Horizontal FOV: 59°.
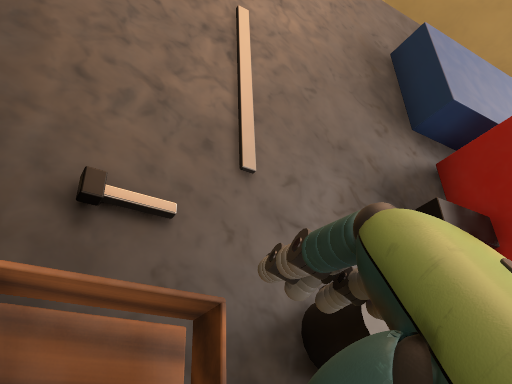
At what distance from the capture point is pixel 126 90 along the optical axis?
490mm

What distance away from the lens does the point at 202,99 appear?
21.57 inches

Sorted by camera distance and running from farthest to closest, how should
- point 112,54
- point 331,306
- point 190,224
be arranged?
1. point 112,54
2. point 190,224
3. point 331,306

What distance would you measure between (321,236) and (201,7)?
1.835ft

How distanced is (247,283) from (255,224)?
7.2cm

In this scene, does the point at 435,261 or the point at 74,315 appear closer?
the point at 435,261

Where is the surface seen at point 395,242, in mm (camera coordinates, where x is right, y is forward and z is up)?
(36, 115, -13)

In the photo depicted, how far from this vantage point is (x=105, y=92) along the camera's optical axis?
47.3 cm

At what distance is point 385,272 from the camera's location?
11.1 cm

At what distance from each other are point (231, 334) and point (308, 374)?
0.091m

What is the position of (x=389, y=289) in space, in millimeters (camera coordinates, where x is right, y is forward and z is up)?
(32, 107, -23)

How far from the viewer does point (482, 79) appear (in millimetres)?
866

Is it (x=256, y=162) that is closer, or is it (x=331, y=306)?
(x=331, y=306)

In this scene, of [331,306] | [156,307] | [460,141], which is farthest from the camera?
[460,141]

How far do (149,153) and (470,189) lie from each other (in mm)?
516

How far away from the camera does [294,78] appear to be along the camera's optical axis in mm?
680

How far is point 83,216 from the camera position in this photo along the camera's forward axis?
0.394 metres

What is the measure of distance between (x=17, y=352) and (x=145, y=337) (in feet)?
0.303

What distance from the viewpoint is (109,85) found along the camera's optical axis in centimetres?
48.0

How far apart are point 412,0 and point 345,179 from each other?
1.846m

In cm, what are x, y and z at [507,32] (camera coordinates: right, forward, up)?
(128.3, 230.4, 81.4)

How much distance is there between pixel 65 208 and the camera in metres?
0.389

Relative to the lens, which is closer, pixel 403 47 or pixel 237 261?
pixel 237 261
